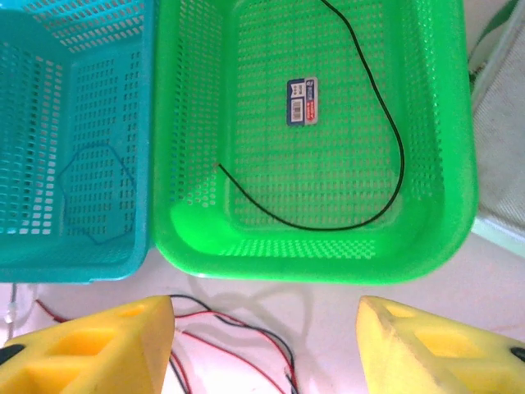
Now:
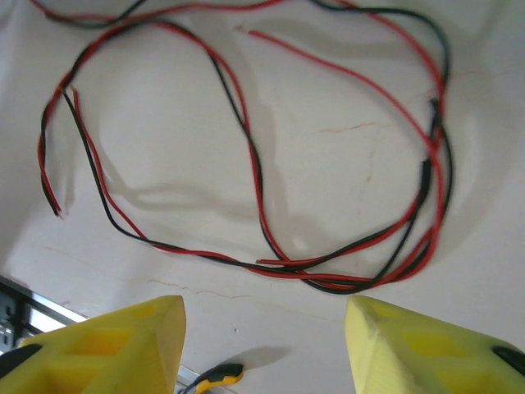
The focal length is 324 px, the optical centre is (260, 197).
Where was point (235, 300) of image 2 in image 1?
out of view
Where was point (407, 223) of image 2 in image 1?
out of view
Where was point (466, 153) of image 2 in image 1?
out of view
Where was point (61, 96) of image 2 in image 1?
hidden
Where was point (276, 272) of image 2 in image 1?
out of view
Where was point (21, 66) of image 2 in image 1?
hidden
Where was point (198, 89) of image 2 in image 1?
hidden
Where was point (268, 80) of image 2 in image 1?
[198, 361]
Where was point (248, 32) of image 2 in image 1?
[182, 331]
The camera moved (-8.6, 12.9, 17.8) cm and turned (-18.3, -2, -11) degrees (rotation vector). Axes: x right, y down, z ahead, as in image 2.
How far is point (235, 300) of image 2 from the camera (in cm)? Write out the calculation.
Same point in image 1: out of view, so can't triangulate
Estimated depth ~ 25.0 cm
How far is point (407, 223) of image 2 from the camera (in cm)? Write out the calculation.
Same point in image 1: out of view, so can't triangulate
Estimated depth ~ 20.2 cm
